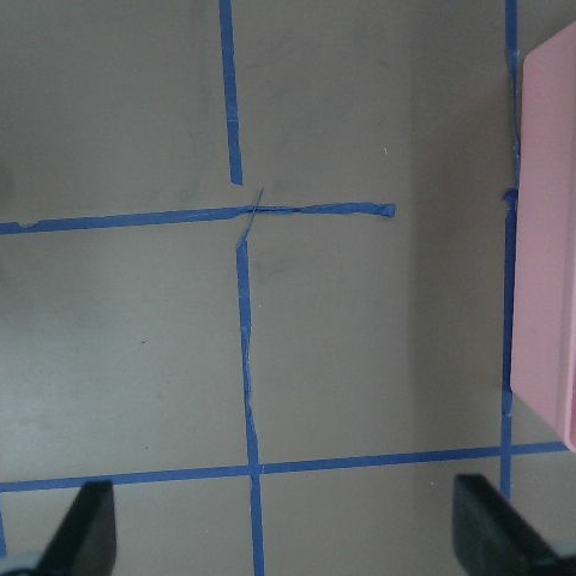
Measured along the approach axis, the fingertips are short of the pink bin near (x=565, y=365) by 25 cm.
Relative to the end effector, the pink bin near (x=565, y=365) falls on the right.
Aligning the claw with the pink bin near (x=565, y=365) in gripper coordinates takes 22 cm right and 2 cm down.
